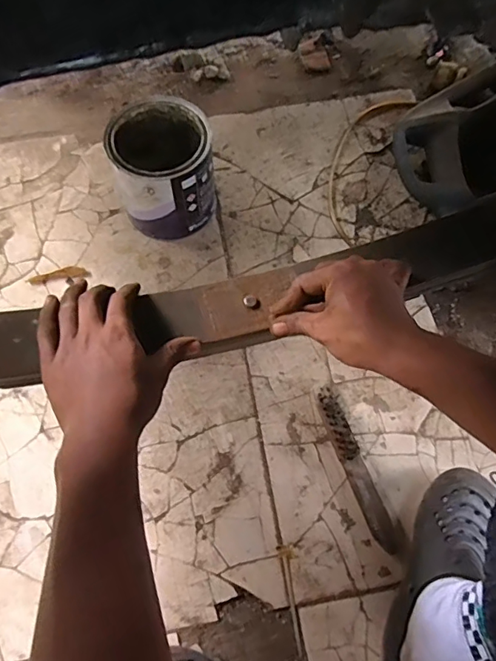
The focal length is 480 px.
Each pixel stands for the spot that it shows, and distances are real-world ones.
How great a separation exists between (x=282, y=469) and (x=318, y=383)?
12.8cm

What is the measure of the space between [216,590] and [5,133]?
0.797m

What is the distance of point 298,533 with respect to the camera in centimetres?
62.0

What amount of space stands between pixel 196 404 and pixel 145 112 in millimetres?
430

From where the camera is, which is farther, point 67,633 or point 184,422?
point 184,422

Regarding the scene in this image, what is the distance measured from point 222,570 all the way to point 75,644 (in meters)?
0.380

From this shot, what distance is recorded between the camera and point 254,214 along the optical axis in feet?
2.608

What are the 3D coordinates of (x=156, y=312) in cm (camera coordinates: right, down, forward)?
(-8.7, -1.7, 45.7)

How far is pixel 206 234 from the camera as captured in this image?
775 mm

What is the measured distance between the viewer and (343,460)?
0.645 meters

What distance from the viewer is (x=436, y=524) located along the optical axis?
578 millimetres

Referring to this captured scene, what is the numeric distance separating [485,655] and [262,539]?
0.268 meters

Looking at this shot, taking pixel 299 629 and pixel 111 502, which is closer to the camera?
pixel 111 502

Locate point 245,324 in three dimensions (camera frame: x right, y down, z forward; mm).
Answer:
(-2, -6, 469)

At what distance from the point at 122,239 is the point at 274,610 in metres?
0.569

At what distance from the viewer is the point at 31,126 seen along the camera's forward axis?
0.838 m

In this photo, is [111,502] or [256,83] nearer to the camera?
[111,502]

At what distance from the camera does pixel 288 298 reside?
446 mm

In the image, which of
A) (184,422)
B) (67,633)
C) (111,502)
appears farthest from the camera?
(184,422)

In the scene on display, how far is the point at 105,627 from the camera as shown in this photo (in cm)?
26.6

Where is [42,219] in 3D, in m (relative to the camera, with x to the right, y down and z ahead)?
(-0.331, -0.179, 0.776)

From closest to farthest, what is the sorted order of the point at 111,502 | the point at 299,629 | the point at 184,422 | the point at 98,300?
the point at 111,502 → the point at 98,300 → the point at 299,629 → the point at 184,422

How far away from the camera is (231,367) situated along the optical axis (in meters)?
0.710
